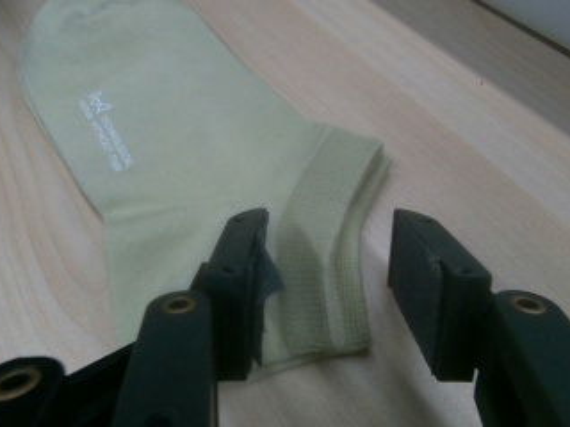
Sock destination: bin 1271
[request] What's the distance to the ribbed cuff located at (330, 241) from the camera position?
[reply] Relative to the camera, the ribbed cuff located at (330, 241) sits at a depth of 10.4cm.
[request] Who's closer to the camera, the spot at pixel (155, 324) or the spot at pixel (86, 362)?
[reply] Looking at the spot at pixel (155, 324) and the spot at pixel (86, 362), what sits nearer the lens is the spot at pixel (155, 324).
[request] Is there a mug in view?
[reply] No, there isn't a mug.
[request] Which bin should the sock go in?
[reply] The sock should go in bin 1271.
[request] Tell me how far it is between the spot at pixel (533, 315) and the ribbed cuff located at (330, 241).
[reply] The vector from the spot at pixel (533, 315) to the ribbed cuff located at (330, 241) has a length of 5.2cm.
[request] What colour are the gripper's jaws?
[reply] The gripper's jaws are black.
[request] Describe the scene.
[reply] A pale green sock with white printing lies on a light wood-look surface. Black gripper jaws reach in from the bottom of the photo, on either side of the sock's ribbed opening.
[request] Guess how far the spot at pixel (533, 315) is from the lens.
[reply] The camera sees the spot at pixel (533, 315) at a depth of 6.1cm.
